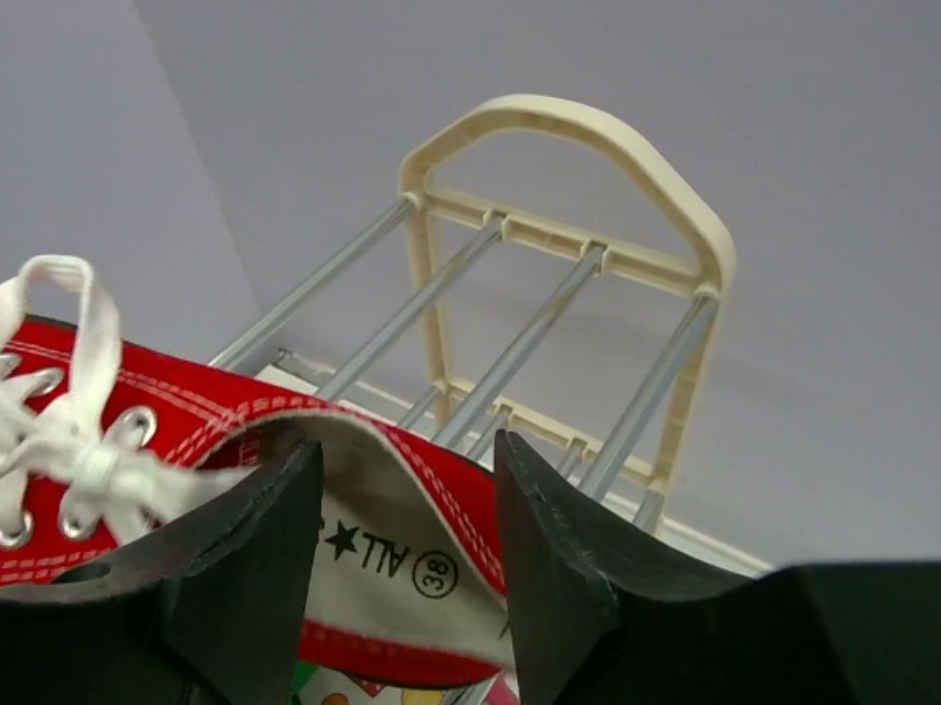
In the pointing direction, the distance still to close between the jaws and the silver rod at <402, 211> is 220 millimeters.
For the fingers to line up with the silver rod at <402, 211>, the hand should shift 9 millimeters to the left.
